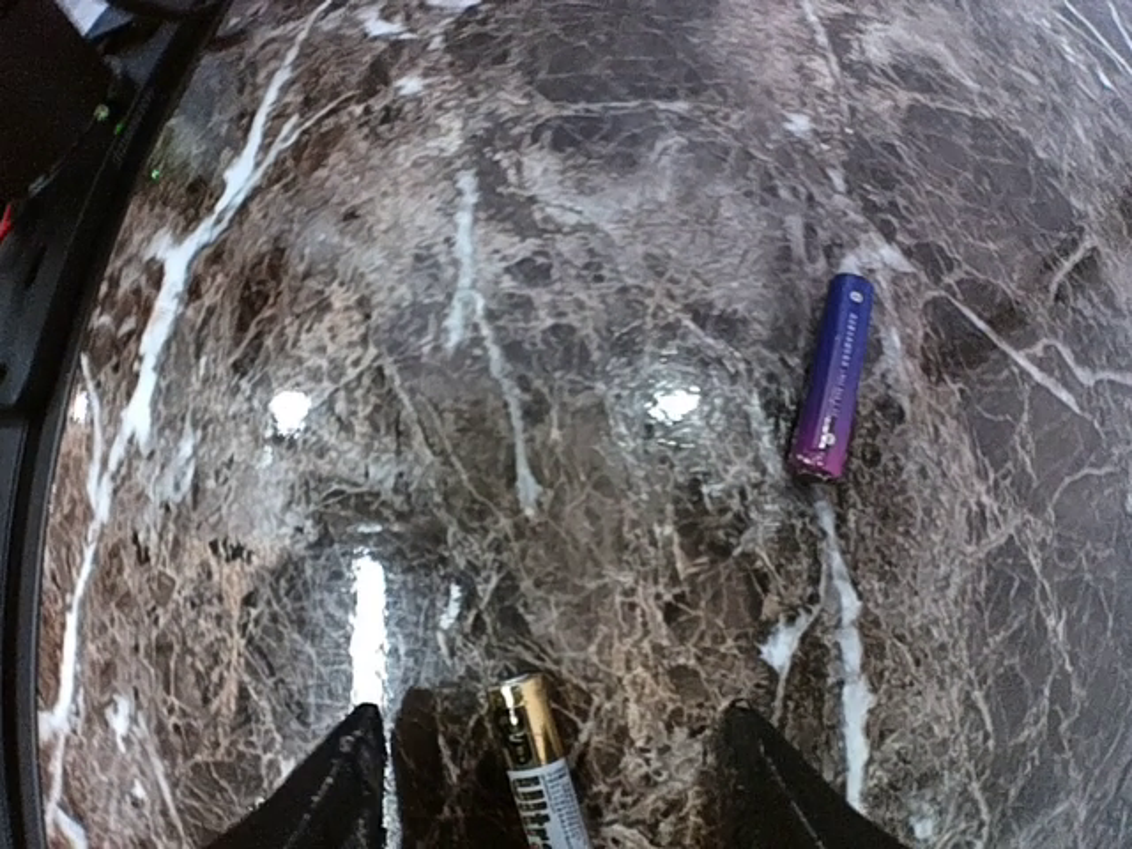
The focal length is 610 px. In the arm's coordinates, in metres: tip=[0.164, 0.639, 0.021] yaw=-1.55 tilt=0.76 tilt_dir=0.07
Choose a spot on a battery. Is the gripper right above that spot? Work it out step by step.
Battery: at (543, 795)
Going straight down, the gripper lands at: (551, 733)
Gap right in the image: about -0.001 m
Gap up in the image: about -0.011 m
Image right, in the arm's axes = (cos(yaw), sin(yaw)) = (cos(-1.55), sin(-1.55)) = (0.021, -1.000)
Image up, in the arm's axes = (-sin(yaw), cos(yaw)) = (1.000, 0.021)
Move = gap right * image right + gap up * image up = -0.001 * (0.021, -1.000) + (-0.011) * (1.000, 0.021) = (-0.011, 0.001) m
Target = tip + move = (0.164, 0.639) + (-0.011, 0.001) = (0.153, 0.640) m
Distance to move = sqrt((-0.011)^2 + 0.001^2) = 0.011 m
Lined up (within 0.02 m)? 0.011 < 0.02, so yes
